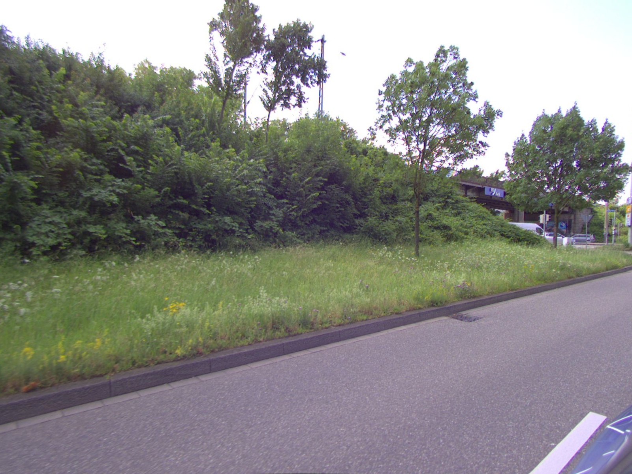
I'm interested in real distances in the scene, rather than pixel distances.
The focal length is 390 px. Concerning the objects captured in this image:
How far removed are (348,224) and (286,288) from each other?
357 inches

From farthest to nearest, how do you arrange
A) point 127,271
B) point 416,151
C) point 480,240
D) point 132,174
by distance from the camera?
1. point 480,240
2. point 416,151
3. point 132,174
4. point 127,271

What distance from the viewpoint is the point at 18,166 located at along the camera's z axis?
30.1 feet

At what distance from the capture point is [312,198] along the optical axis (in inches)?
602

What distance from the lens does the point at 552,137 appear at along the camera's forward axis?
920 inches

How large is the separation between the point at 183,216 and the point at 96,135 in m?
3.30

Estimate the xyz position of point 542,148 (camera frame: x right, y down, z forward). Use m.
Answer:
(14.07, -5.27, 24.74)

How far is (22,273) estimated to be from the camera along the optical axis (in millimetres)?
7108

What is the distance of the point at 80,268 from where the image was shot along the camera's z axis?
738 centimetres

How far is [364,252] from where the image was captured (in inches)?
509

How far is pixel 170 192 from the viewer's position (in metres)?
11.1

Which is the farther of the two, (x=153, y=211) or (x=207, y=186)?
(x=207, y=186)

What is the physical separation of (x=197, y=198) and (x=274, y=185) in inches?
167

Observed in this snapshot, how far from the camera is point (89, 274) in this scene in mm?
7606

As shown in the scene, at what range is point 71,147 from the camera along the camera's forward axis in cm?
1021

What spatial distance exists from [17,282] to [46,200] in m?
3.37

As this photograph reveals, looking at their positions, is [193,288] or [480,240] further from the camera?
[480,240]

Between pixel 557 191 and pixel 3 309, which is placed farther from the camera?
pixel 557 191

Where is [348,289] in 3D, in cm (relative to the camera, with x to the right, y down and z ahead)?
(59, 93, 725)

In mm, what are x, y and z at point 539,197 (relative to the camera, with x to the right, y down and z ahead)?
(13641, -2347, 24397)

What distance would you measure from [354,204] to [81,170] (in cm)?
1140

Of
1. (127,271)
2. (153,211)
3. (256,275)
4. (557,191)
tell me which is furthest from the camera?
(557,191)

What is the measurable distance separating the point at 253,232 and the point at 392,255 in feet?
17.1
